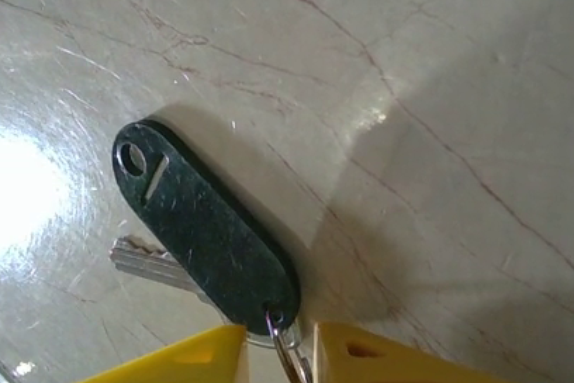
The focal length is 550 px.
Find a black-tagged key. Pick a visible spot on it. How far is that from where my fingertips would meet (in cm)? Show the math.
Where the fingertips would meet: pixel (279, 355), depth ≈ 9.3 cm
Black-tagged key: pixel (231, 256), depth ≈ 10.0 cm
Ahead = object depth - fingertip depth = 10.0 - 9.3 = 0.7 cm
Right of the fingertips ≈ -0.9 cm
Down from the fingertips ≈ -1.5 cm
Total distance = √(ahead² + right² + down²) = √(0.7² + (-0.9)² + (-1.5)²) = 1.9 cm
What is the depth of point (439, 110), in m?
0.07
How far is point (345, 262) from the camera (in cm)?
9.0
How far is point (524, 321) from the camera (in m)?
0.07
